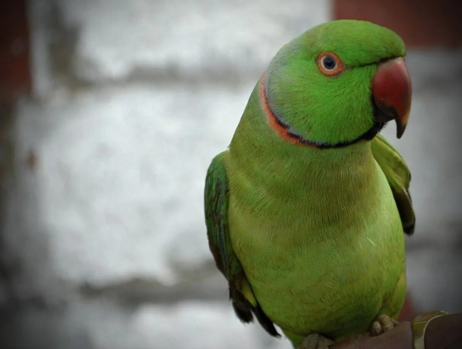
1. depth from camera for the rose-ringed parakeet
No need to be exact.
37 cm.
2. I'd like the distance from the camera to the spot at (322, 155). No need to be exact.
36 cm.
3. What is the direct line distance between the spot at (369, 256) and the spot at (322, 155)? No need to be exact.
6 cm.
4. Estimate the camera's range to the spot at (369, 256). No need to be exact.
39 cm.
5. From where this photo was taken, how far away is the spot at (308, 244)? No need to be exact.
38 cm.
